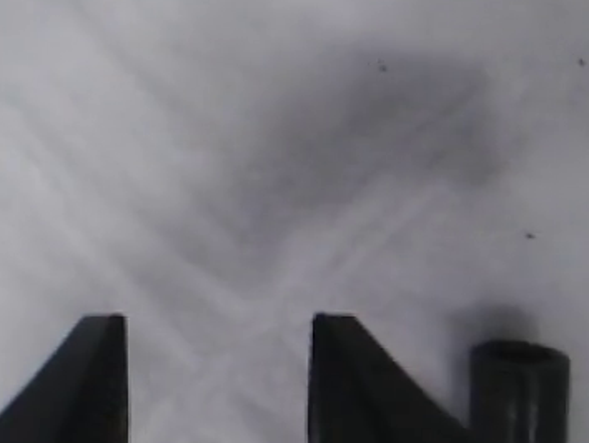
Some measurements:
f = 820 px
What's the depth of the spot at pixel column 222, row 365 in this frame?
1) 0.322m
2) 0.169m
2)

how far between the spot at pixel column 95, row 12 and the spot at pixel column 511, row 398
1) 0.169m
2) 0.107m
2)

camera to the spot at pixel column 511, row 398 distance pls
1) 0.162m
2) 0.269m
1)

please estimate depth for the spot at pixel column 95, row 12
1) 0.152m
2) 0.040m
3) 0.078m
1)

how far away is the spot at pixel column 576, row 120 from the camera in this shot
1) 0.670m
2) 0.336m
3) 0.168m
3)

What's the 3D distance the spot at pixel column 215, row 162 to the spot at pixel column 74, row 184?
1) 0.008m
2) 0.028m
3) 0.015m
2)

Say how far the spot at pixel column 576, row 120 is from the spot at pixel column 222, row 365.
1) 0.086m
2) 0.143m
1)

